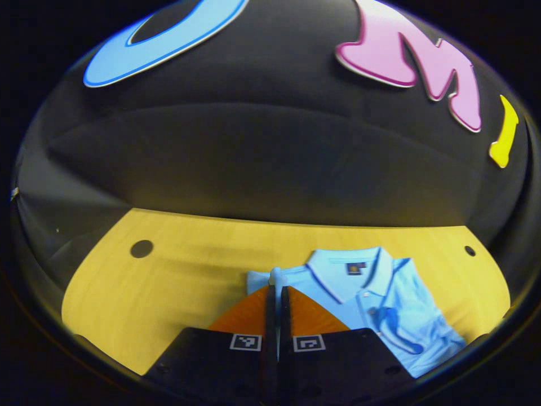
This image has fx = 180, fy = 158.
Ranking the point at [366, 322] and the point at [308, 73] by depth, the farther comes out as the point at [366, 322].
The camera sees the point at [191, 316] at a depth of 18.9 cm.
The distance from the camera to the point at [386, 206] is 29.8 cm.
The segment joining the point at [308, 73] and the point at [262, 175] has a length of 17.1 cm.
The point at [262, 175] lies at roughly 26.3 cm from the camera.
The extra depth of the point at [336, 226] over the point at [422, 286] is 17.8 cm.
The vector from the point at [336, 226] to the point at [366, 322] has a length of 23.8 cm.
